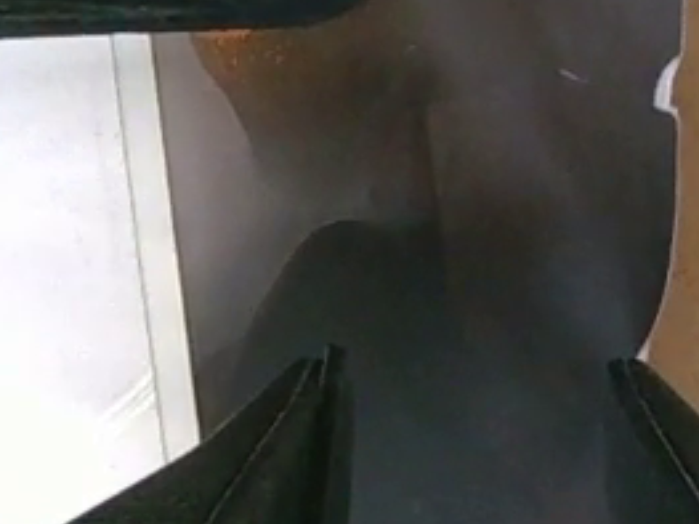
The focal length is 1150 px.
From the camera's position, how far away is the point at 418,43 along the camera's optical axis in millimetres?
153

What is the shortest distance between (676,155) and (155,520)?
0.087m

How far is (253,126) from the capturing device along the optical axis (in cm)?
16.6

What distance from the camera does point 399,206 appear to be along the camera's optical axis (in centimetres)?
16.3

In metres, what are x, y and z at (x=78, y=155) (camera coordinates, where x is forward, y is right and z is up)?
(0.178, -0.040, 0.016)

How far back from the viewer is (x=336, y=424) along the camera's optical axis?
13.3cm

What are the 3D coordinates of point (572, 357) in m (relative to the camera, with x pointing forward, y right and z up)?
(0.164, 0.033, -0.014)

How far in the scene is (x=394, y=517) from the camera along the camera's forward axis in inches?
7.30

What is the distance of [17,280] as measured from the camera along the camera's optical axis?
191mm

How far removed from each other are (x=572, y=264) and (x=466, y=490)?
0.043 meters

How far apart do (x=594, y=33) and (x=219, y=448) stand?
7.2 cm

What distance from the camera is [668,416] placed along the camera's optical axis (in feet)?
0.371

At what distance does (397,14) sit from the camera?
5.99 inches

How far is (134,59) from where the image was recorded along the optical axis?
0.168 m

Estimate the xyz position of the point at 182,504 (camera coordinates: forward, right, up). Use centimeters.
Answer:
(9.6, -1.3, -2.0)
